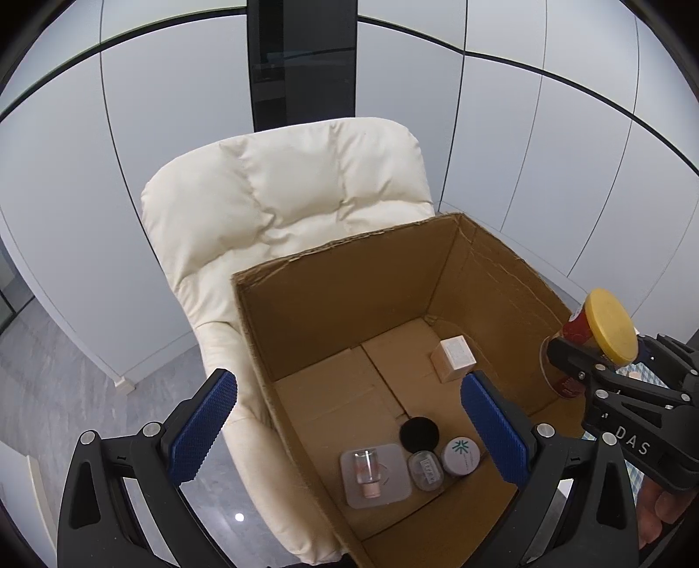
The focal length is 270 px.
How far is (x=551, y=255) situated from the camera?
1111 millimetres

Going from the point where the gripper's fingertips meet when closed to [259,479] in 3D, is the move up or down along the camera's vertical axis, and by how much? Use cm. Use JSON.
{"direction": "down", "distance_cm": 13.5}

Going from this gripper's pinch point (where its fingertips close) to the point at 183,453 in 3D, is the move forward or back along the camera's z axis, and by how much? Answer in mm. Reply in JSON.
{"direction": "back", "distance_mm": 71}

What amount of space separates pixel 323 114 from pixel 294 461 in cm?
88.5

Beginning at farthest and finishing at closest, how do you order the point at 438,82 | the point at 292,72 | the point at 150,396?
the point at 438,82 > the point at 150,396 > the point at 292,72

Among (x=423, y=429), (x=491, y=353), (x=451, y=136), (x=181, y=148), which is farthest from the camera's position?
(x=451, y=136)

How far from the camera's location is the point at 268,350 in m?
0.313

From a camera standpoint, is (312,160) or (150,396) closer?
(312,160)

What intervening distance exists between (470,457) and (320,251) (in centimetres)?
32.6

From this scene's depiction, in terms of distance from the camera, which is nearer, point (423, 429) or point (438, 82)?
point (423, 429)

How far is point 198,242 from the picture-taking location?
1.049 ft

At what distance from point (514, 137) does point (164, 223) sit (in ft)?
4.707

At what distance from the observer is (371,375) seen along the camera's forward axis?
0.394 metres

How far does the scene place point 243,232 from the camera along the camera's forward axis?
377 mm

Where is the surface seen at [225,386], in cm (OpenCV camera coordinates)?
(-5.0, 3.7, 9.6)

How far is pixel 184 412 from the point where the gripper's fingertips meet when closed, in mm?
80

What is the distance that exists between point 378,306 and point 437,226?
136mm

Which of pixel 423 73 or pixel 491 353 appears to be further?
pixel 423 73

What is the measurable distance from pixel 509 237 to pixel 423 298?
3.970 ft

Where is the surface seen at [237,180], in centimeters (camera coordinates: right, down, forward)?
(-16.5, -17.4, 35.4)

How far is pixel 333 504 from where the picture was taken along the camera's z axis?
24.9cm

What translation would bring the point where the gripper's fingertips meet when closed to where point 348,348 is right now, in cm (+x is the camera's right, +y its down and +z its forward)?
(0.3, 4.9, 28.3)

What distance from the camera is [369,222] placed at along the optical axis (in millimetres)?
494

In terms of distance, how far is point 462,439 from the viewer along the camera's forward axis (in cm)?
30.7

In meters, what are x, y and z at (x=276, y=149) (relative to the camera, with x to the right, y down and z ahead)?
(-0.114, -0.234, 0.374)

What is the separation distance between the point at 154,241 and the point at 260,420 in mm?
272

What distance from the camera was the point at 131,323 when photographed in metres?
0.649
